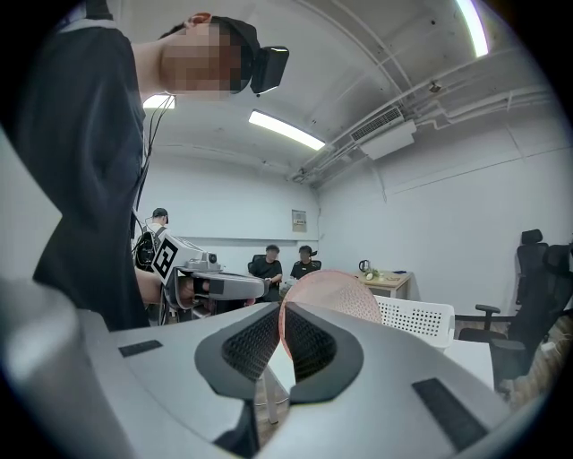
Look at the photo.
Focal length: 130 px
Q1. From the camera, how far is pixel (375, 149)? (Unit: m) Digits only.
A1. 1.90

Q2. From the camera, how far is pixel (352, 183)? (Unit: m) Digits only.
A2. 2.86

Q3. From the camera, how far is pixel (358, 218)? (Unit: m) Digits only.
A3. 2.74

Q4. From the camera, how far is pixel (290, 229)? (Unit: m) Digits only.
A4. 3.25

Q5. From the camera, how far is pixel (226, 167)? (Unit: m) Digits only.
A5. 2.62

